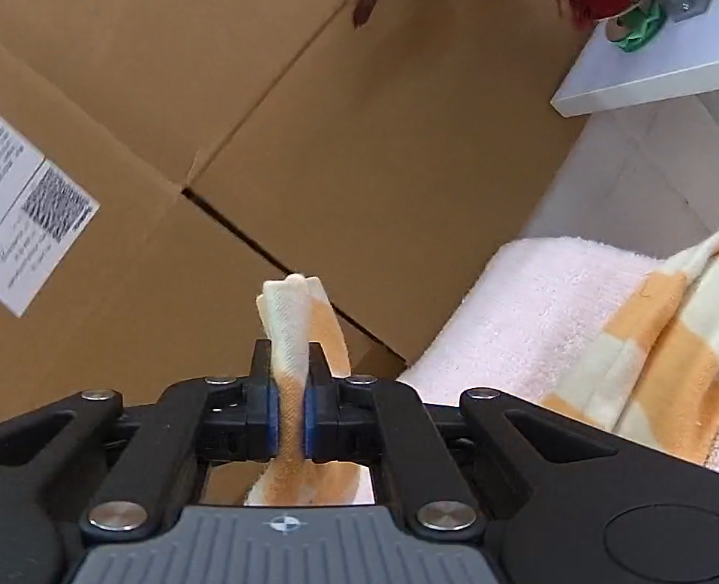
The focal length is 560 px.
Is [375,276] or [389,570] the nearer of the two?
[389,570]

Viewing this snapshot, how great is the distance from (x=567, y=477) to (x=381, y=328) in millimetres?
254

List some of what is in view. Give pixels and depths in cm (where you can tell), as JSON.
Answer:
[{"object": "large cardboard box", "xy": [131, 67], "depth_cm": 26.2}, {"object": "garment", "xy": [694, 314]}, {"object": "white label", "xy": [11, 209], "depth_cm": 25.5}]

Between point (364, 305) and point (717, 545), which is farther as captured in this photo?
point (364, 305)

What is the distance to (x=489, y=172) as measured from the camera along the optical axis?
1.067 ft

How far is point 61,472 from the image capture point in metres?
0.06

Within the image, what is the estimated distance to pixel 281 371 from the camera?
4.25 inches

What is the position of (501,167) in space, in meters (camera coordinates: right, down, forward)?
(0.088, -0.074, 0.327)

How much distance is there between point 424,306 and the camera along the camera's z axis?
326 mm

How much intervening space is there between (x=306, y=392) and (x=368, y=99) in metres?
0.23

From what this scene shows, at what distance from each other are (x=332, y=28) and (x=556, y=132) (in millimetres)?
158

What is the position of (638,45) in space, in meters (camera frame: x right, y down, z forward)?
(0.153, -0.125, 0.251)

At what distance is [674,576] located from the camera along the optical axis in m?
0.05

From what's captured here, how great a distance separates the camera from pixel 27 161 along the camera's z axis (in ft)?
0.83

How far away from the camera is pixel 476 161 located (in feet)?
1.05

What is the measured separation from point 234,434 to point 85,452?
28 millimetres

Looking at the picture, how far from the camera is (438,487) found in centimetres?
6.8
